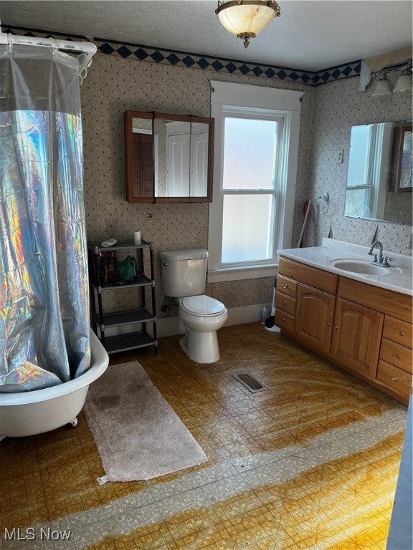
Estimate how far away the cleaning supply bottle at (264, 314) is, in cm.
419.7
